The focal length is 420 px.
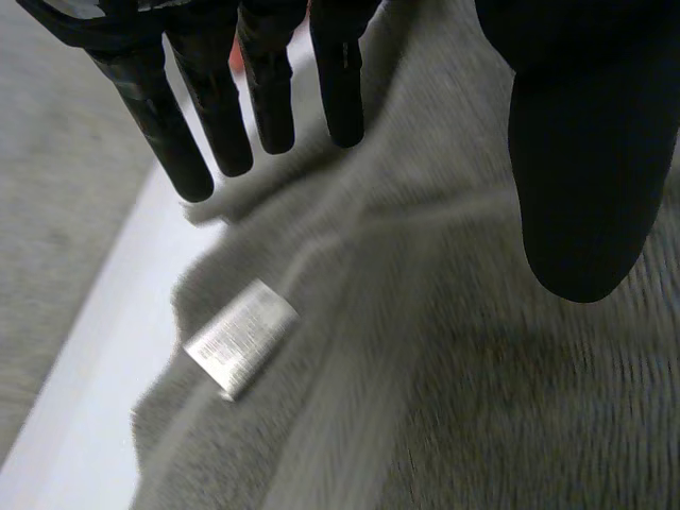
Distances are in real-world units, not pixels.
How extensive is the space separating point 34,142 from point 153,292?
15.44 inches

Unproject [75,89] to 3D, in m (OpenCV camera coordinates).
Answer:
(-0.451, -0.288, 0.703)

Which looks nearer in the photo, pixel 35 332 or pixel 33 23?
pixel 35 332

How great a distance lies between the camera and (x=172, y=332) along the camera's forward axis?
350 mm

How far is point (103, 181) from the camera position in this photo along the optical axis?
27.20 inches

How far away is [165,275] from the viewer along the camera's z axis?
1.412ft

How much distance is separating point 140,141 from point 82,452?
58.8 centimetres

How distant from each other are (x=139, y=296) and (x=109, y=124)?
44.0 centimetres

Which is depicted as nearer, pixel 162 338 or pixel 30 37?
pixel 162 338

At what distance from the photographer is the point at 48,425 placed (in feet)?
1.46

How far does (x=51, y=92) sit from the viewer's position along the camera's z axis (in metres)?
0.67

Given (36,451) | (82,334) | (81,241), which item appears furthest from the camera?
(81,241)

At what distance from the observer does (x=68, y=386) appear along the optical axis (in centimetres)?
46.5

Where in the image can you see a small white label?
(239, 338)

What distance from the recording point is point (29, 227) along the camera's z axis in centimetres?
58.2

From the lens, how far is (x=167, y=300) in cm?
39.3

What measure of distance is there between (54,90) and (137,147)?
0.478 feet

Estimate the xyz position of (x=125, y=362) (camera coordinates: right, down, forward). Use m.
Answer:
(-0.199, 0.097, 0.384)
